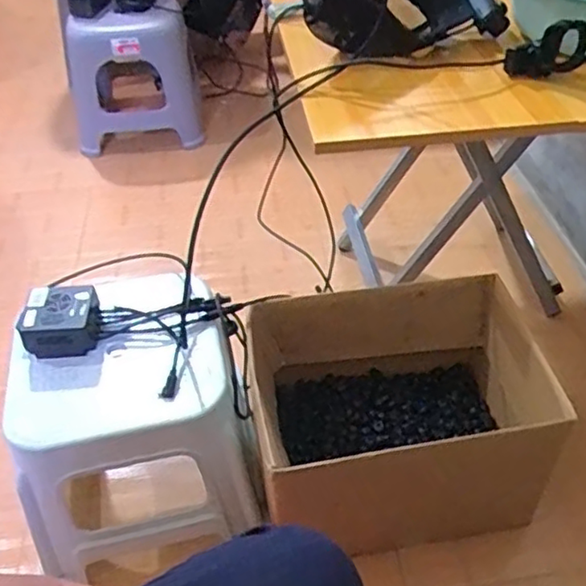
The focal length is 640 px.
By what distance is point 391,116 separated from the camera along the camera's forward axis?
2.721 ft

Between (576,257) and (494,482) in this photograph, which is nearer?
(494,482)

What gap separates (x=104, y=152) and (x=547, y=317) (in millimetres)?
1124

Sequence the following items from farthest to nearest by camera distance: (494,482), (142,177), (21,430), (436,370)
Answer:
(142,177)
(436,370)
(494,482)
(21,430)

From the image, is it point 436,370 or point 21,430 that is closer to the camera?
point 21,430

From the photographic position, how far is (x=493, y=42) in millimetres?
932

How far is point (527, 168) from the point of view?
4.753 feet

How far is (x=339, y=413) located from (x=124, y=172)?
953mm

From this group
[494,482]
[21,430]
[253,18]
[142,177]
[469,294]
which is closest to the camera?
[21,430]

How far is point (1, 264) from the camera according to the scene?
4.548ft

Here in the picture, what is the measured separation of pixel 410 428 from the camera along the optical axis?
957mm

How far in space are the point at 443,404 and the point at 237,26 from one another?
159.3cm

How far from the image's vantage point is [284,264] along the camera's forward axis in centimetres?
133.0

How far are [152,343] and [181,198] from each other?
0.811 m

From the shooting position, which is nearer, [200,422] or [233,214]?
[200,422]

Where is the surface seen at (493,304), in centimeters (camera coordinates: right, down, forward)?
(29.7, 1.7, 94.3)

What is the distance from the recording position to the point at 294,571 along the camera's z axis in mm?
423

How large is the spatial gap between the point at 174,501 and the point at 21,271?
60.1 cm

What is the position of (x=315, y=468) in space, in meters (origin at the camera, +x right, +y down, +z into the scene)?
(0.025, 0.191, 0.710)

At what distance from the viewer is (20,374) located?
0.750 m

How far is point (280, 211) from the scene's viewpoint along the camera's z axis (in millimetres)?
1627

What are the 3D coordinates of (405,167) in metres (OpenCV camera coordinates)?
(0.229, -0.255, 1.294)

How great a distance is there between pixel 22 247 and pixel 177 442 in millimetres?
840
